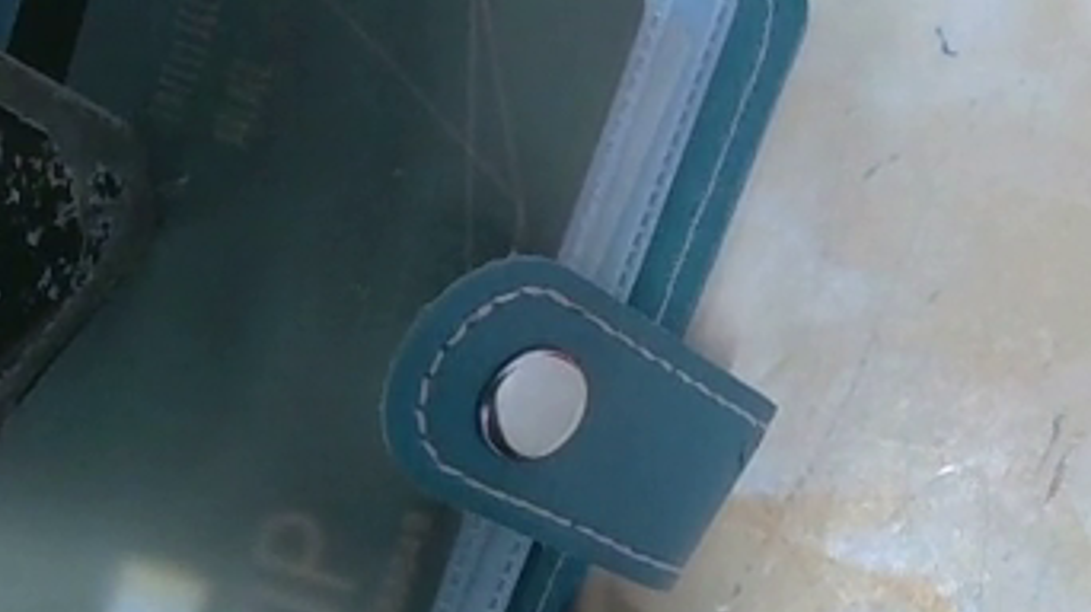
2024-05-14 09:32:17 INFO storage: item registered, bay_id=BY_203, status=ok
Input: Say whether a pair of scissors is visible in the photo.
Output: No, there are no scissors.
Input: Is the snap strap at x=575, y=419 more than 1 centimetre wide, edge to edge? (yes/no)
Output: yes
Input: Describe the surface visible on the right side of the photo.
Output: A mottled, beige and whitish surface
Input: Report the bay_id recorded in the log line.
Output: BY_203
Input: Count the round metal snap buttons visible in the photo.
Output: There is one round metal snap button.
